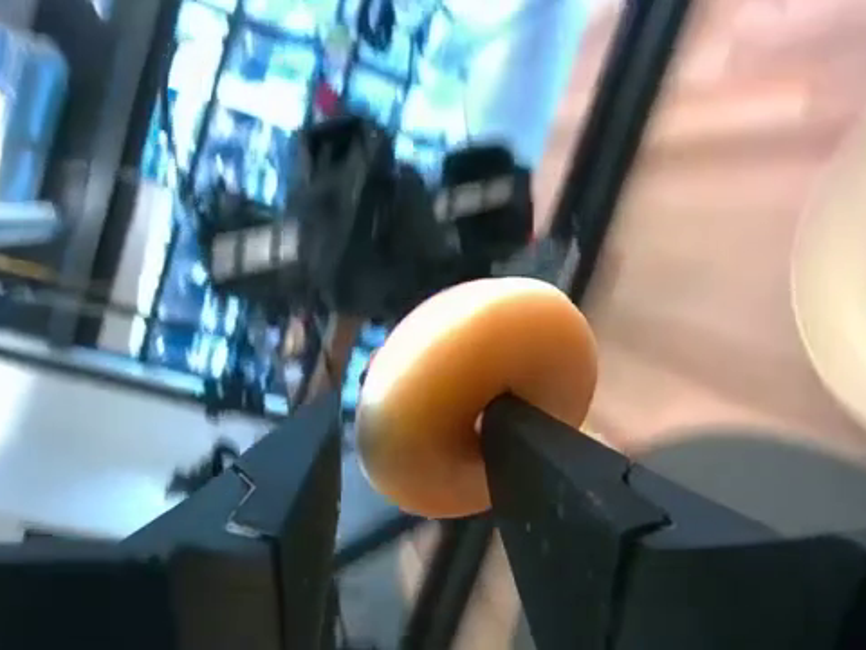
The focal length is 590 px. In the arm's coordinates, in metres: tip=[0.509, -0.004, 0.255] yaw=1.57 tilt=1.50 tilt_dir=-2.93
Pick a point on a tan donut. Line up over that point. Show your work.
Tan donut: at (473, 394)
Where the gripper would land: (423, 419)
Error right in the picture ~ 0.012 m
Error up in the picture ~ -0.005 m (measured in the arm's xy plane; from this camera angle, the point appears above the landing spot)
Picture right, in the arm's axes = (cos(yaw), sin(yaw)) = (cos(1.57), sin(1.57)) = (0.001, 1.000)
Picture up, in the arm's axes = (-sin(yaw), cos(yaw)) = (-1.000, 0.001)
Move = error right * picture right + error up * picture up = 0.012 * (0.001, 1.000) + (-0.005) * (-1.000, 0.001) = (0.005, 0.012) m
Target = tip + move = (0.509, -0.004) + (0.005, 0.012) = (0.514, 0.008) m
Distance to move = sqrt(0.005**2 + 0.012**2) = 0.013 m
Lined up before the move (within 0.02 m)? 0.013 < 0.02, so yes
